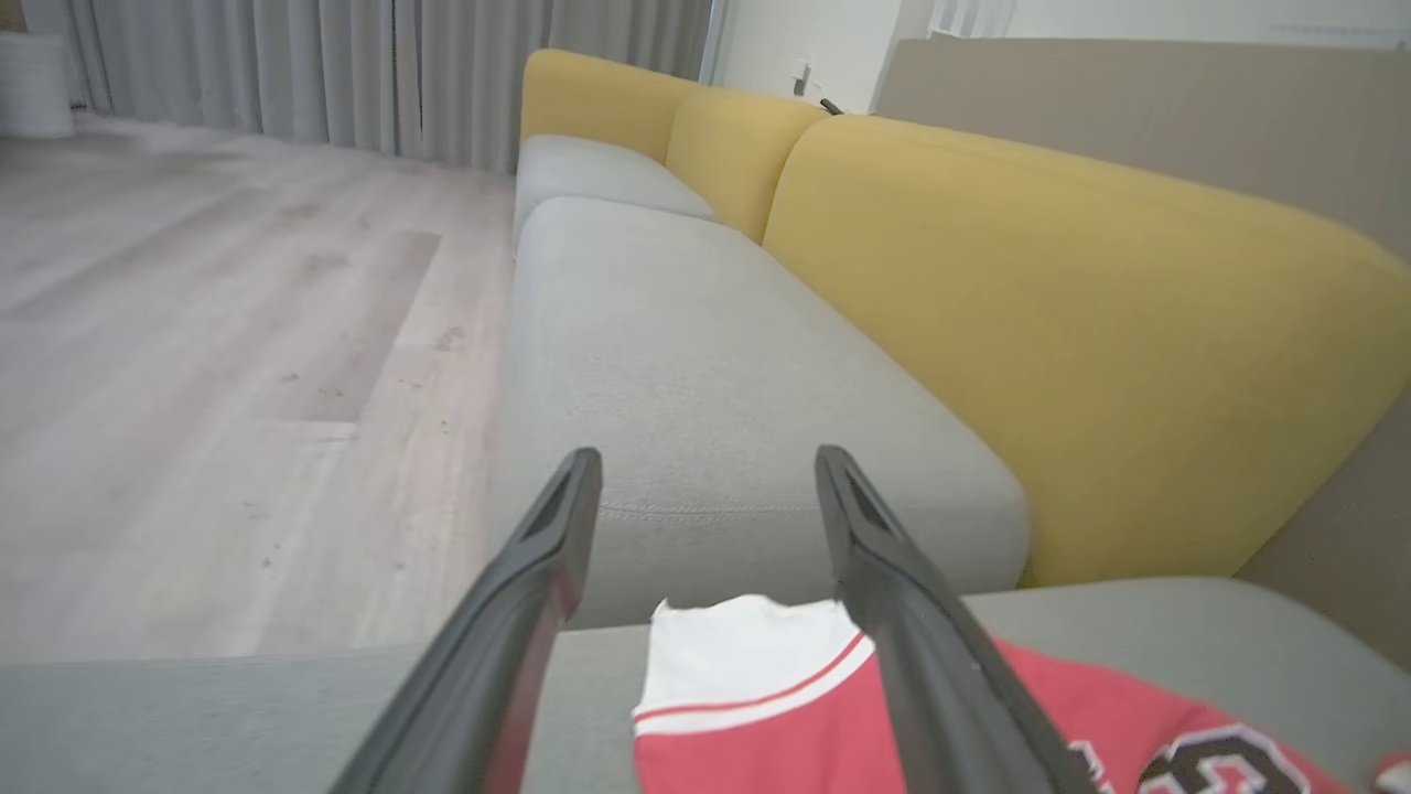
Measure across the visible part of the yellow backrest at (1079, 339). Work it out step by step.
Physical size ≈ 50.4 cm
Opposite edges: (1030, 558), (1119, 166)
Size in pixels = √((1119 − 1030)² + (558 − 166)²) = 402 px
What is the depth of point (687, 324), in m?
0.69
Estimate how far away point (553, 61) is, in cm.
227.5
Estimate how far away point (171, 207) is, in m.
1.55
